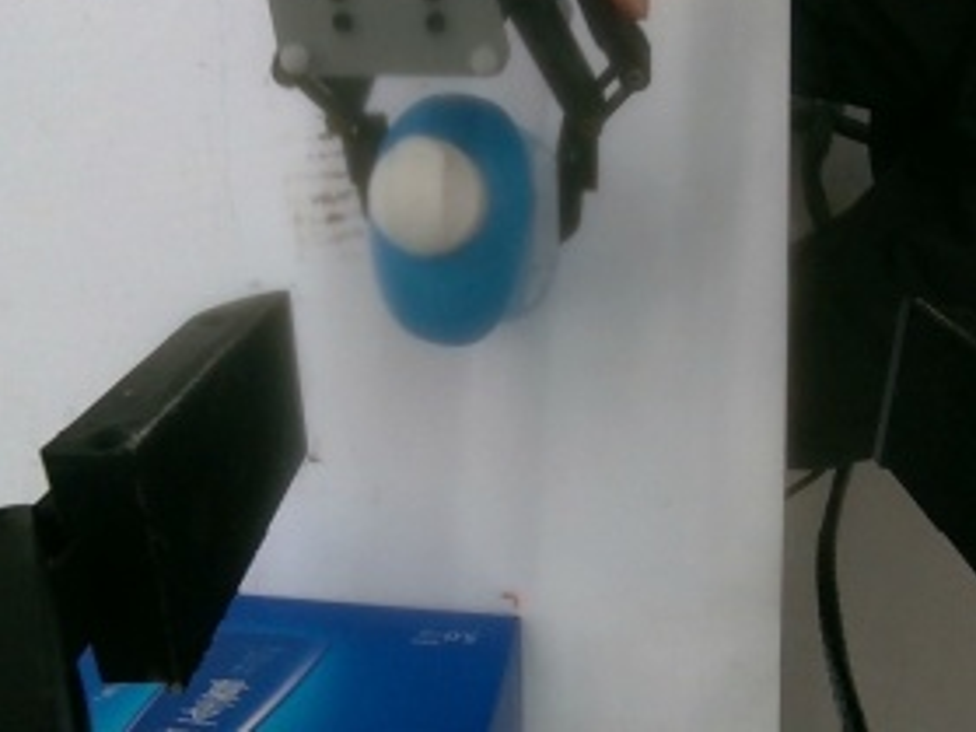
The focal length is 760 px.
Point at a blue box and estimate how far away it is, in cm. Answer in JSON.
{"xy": [316, 667], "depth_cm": 37.1}
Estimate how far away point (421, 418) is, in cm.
42.2
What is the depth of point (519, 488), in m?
0.418
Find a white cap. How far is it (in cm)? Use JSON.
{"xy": [428, 197], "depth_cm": 21.0}
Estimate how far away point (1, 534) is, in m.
0.066
